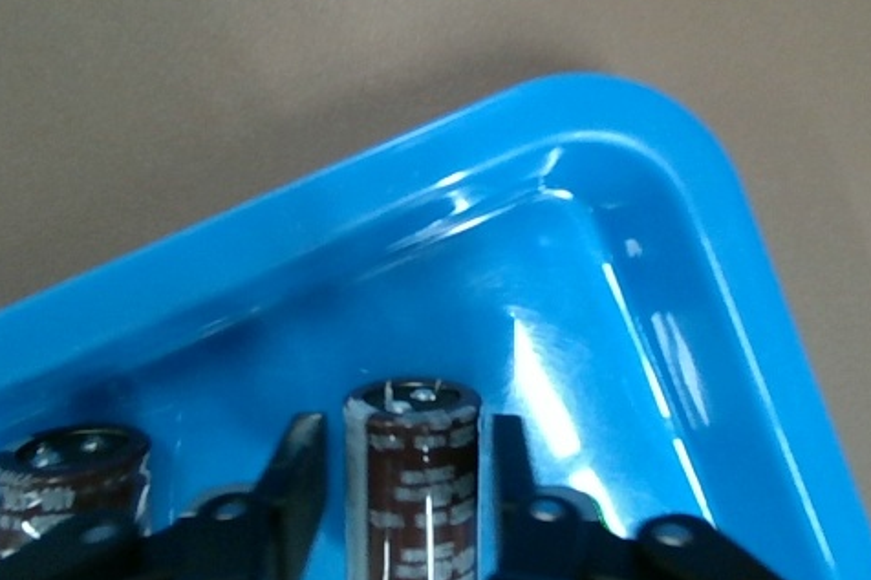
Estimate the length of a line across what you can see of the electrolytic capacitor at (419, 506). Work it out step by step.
Actual size ~ 2.5 cm
Endpoints: (348, 506), (476, 506)
Size in pixels = 476 - 348 = 128 px
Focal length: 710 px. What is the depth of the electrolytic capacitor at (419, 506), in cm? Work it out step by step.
Depth = focal length * actual size / size in pixels = 710 * 2.5 / 128 = 13.9 cm
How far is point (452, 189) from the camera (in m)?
0.135
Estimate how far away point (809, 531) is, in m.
0.144
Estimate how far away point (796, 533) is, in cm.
14.8
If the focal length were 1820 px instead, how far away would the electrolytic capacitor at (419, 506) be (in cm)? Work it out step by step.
Depth = focal length * actual size / size in pixels = 1820 * 2.5 / 128 = 35.5 cm
